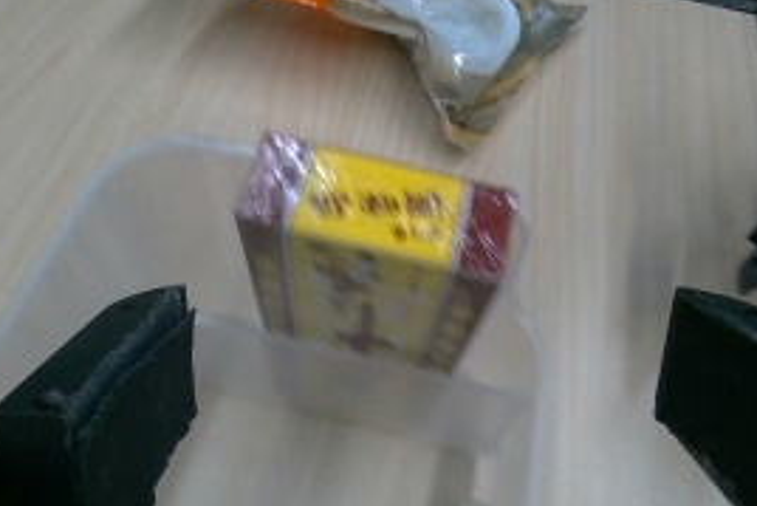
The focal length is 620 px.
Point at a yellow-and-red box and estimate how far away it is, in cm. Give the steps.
Location: (374, 247)
Opposite edges: (237, 223), (496, 285)
Size in the image = √((496 - 237)² + (285 - 223)²) = 266 px
Real size ≈ 5.7 cm
Depth = focal length · real size / size in the image = 620 · 5.7 / 266 = 13.3 cm
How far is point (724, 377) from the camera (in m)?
0.083
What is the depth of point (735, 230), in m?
0.302
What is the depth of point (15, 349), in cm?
15.4
